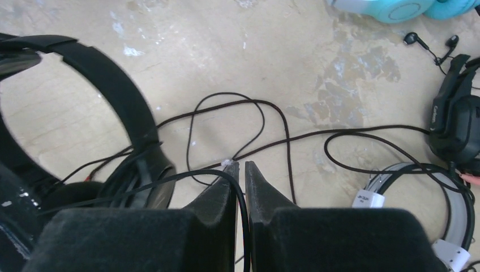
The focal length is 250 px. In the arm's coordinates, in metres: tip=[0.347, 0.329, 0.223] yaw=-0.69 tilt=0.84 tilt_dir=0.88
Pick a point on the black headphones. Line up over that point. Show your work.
Black headphones: pixel (454, 139)
Where the gripper would land: (243, 141)
Error right in the picture ~ 0.265 m
Error up in the picture ~ 0.006 m
Picture right, in the arm's axes = (cos(yaw), sin(yaw)) = (cos(-0.69), sin(-0.69)) = (0.771, -0.637)
Picture up, in the arm's axes = (-sin(yaw), cos(yaw)) = (0.637, 0.771)
Move = error right * picture right + error up * picture up = 0.265 * (0.771, -0.637) + 0.006 * (0.637, 0.771) = (0.208, -0.164) m
Target = tip + move = (0.347, 0.329) + (0.208, -0.164) = (0.555, 0.165) m
Distance to move = sqrt(0.208**2 + (-0.164)**2) = 0.265 m
Lined up before the move (within 0.02 m)? 0.265 >= 0.02, so no
